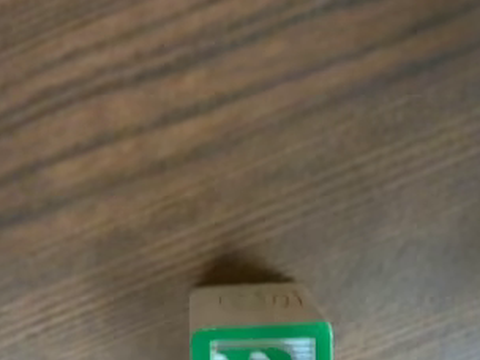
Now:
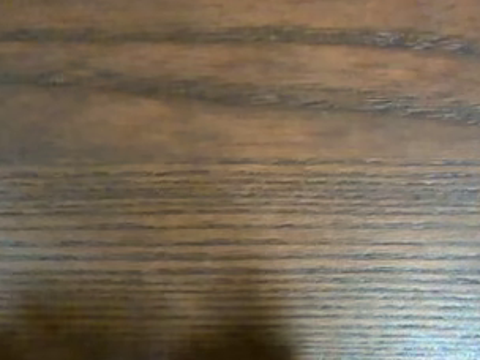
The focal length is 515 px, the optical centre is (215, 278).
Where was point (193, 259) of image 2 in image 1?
[45, 320]
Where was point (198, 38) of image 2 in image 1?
out of view
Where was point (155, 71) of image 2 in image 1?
out of view
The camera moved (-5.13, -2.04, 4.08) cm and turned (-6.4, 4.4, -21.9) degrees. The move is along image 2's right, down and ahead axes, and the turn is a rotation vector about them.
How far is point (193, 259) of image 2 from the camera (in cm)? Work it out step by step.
In image 1: (45, 320)
Lens distortion: small
Without the rotation = (45, 320) rotated by (6.4, -4.4, 21.9) degrees = (7, 188)
Disparity in x = 7 - 193 = -186 px
Pixels from centre = 7 - 215 = -208 px
Depth = (focal length × move right - pixels from centre × move ahead) / disparity = (515 × (-5.13) - (-208) × 4.08) / (-186) = (-2641.95 - (-848.64)) / (-186) = -1793.31 / (-186) = 9.6 cm
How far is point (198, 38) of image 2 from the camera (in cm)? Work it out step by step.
In image 1: out of view, so can't triangulate
Depth by eye ≈ 8.3 cm
